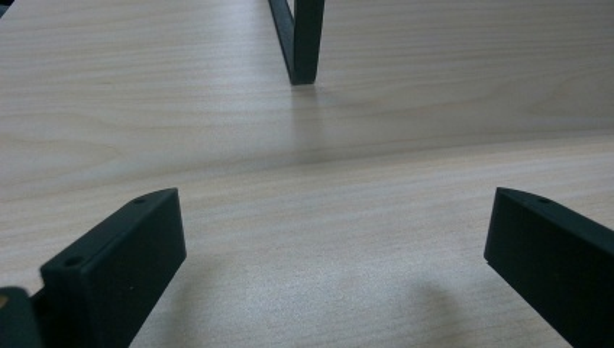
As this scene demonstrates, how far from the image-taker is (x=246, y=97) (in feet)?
0.71

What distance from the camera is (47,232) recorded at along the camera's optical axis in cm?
14.7

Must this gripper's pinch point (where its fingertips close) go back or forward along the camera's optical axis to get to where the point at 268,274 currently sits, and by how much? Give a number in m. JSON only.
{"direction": "forward", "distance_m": 0.029}

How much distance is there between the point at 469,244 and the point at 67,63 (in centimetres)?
29.2

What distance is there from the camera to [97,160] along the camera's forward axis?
0.18 meters

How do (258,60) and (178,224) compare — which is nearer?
(178,224)

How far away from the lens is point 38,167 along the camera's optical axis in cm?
17.0

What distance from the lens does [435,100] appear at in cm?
23.0

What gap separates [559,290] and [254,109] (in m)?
0.18

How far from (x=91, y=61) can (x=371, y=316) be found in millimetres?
256

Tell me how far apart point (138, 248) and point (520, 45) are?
1.146ft

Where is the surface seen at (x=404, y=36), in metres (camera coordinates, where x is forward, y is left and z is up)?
(0.285, -0.089, 0.125)

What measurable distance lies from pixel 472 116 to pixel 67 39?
0.32 metres

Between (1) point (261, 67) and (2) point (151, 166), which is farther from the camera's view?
(1) point (261, 67)

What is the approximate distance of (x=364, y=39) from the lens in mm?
277

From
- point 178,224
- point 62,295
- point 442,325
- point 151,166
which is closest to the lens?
point 62,295

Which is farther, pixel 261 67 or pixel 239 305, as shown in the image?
pixel 261 67

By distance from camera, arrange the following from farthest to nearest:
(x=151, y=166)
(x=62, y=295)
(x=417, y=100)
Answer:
1. (x=417, y=100)
2. (x=151, y=166)
3. (x=62, y=295)

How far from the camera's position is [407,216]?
0.17 meters

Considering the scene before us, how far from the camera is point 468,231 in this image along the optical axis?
0.16 m

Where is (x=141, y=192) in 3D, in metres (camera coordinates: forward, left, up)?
(0.165, 0.087, -0.009)

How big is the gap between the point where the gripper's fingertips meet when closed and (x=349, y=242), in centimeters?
5.0

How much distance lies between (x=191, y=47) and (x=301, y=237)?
18.8 cm

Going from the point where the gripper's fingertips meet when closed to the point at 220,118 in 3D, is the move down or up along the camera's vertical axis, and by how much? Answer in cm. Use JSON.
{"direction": "up", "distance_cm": 4.4}

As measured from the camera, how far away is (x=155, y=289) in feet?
0.26

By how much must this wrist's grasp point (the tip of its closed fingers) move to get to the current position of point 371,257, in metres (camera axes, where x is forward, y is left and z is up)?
(0.037, -0.021, -0.032)

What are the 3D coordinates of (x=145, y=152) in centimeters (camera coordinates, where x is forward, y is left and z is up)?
(18.1, 9.4, 1.2)
